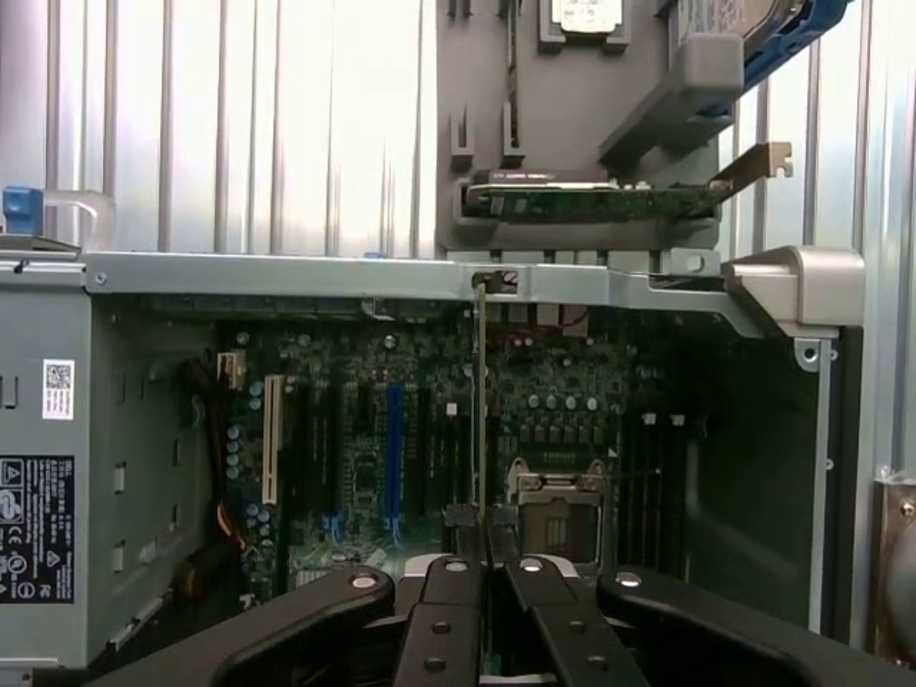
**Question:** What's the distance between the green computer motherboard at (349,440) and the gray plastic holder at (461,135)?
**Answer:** About 22.6 centimeters.

